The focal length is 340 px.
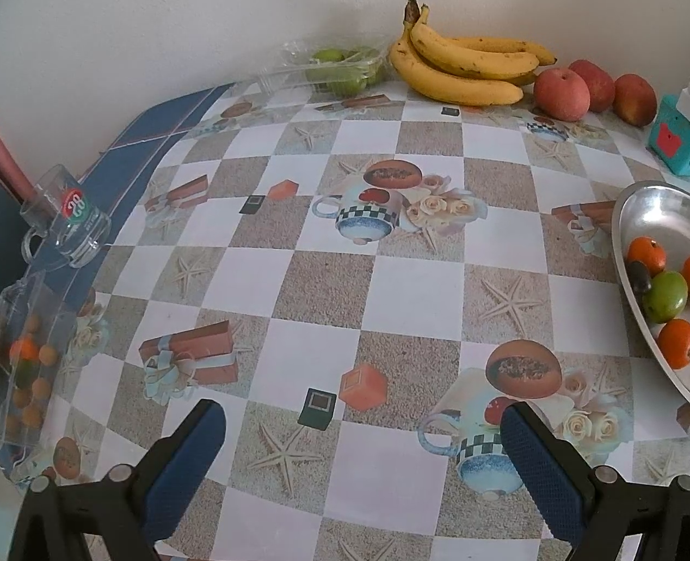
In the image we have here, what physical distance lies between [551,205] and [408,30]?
0.930 ft

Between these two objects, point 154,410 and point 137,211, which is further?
point 137,211

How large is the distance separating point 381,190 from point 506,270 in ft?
0.41

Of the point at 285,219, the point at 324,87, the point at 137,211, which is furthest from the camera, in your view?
the point at 324,87

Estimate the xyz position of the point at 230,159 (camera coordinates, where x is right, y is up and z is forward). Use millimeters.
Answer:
(-130, 139, 350)

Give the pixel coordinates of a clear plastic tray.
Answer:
(0, 356)

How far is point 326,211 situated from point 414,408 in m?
0.17

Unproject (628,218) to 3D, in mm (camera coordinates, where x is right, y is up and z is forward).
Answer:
(240, 59, 206)

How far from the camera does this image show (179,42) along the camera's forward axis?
1.458 feet

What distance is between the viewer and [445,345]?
0.660ft

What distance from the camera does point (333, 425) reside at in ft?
0.61

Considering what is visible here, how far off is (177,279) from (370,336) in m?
0.18

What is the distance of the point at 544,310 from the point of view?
20.0cm

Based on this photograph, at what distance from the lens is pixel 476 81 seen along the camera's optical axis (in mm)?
317

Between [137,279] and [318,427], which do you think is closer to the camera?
[318,427]

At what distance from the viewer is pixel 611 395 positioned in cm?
15.7

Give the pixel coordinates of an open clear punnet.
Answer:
[321, 65]

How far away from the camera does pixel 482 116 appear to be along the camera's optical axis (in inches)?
12.65

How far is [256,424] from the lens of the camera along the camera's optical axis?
195 mm
